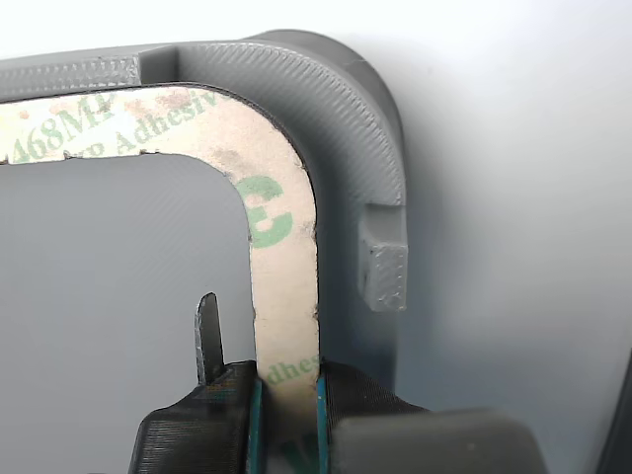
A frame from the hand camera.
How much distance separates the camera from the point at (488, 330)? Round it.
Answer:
19 centimeters.
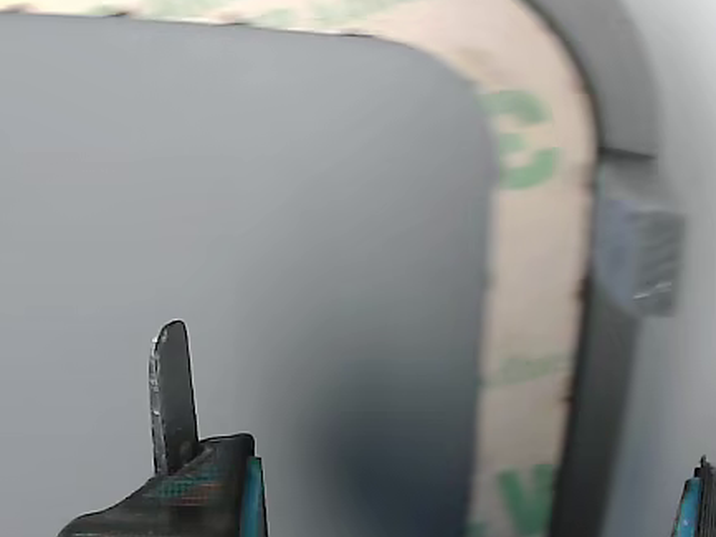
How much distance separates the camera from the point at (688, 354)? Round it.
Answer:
20 centimeters.
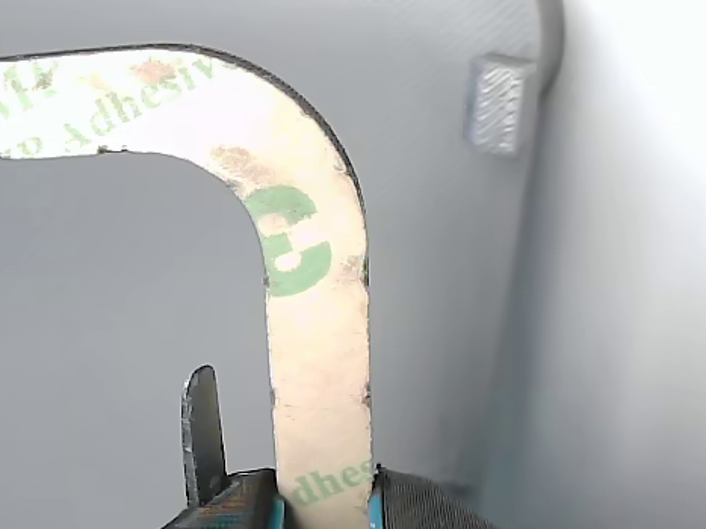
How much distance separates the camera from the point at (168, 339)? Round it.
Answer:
19 centimeters.
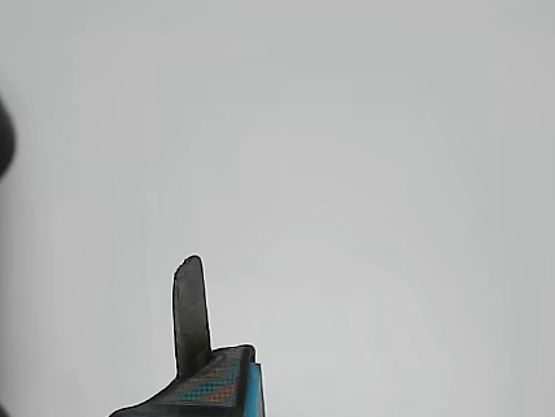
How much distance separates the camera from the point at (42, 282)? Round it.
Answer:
30 centimeters.
